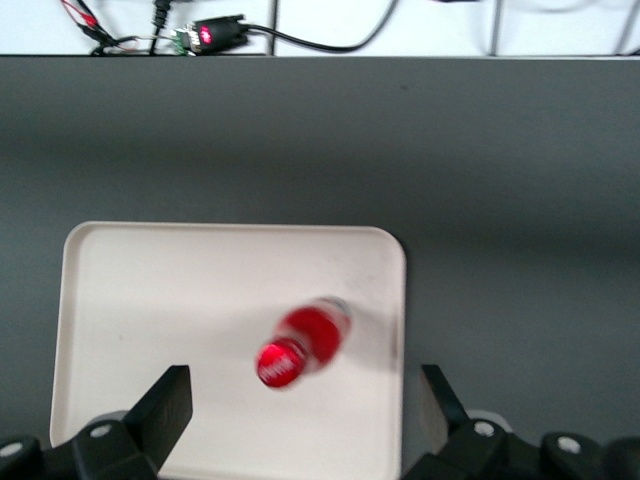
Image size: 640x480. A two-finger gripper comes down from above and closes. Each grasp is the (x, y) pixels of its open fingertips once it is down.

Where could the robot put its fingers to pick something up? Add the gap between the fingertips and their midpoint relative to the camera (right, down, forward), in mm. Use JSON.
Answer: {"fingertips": [[241, 335], [341, 361]], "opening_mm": 77, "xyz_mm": [-25, 79, 283]}

